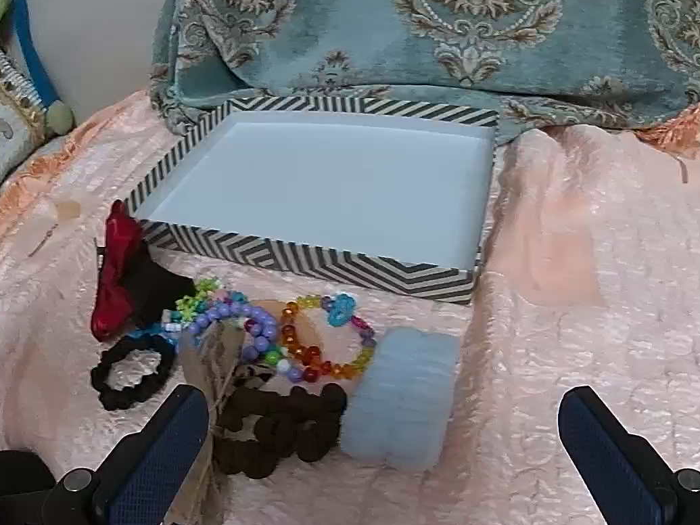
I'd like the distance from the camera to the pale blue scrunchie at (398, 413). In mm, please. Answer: Approximately 196 millimetres
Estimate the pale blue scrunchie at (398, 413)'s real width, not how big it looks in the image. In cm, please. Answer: Approximately 4.8 centimetres
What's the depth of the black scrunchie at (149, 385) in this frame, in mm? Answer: Approximately 243 millimetres
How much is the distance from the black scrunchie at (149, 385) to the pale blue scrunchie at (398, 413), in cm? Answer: Approximately 17.0 centimetres
